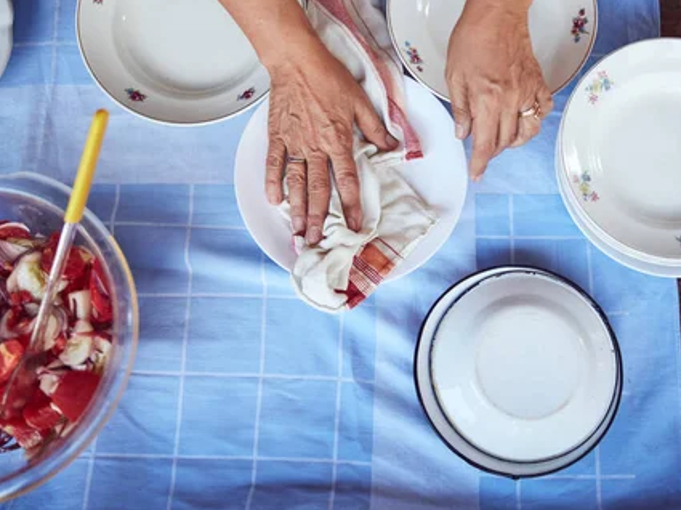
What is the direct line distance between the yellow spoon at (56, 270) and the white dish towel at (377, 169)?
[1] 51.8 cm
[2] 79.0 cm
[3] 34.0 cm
3
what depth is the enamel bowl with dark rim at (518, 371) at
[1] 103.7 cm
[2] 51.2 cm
1
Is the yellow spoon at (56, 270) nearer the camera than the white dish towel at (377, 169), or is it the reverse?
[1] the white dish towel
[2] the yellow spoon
2
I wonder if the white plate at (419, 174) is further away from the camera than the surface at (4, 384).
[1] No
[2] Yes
2
